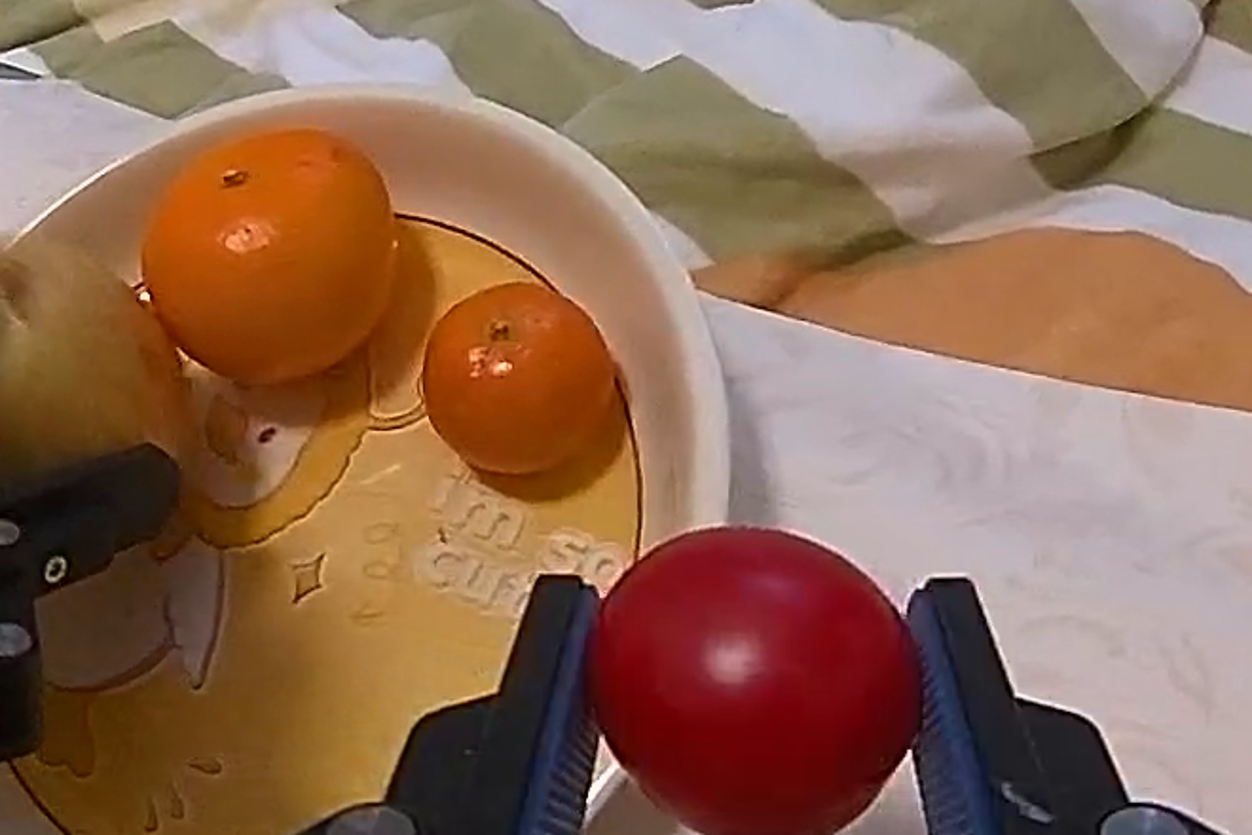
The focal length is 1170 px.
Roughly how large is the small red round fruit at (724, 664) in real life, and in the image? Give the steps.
Real size ~ 3.3 cm
Endpoints: (613, 588), (888, 777)
Apparent size = sqrt((888 - 613)**2 + (777 - 588)**2) = 334 px
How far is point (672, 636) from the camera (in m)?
0.106
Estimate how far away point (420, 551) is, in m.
0.228
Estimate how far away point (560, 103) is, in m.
0.550
